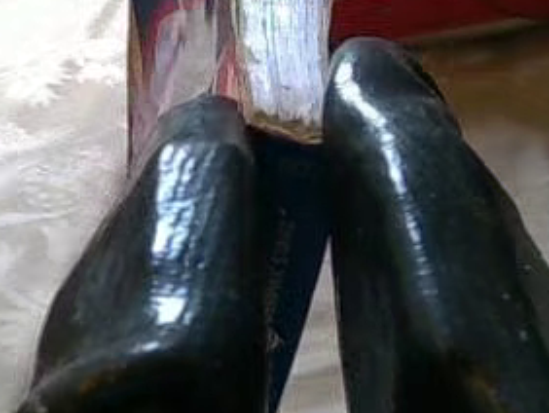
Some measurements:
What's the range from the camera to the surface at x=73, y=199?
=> 69.5 cm
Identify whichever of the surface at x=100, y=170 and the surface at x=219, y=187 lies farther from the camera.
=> the surface at x=100, y=170
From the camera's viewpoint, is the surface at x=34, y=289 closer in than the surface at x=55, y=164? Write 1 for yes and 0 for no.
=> 1
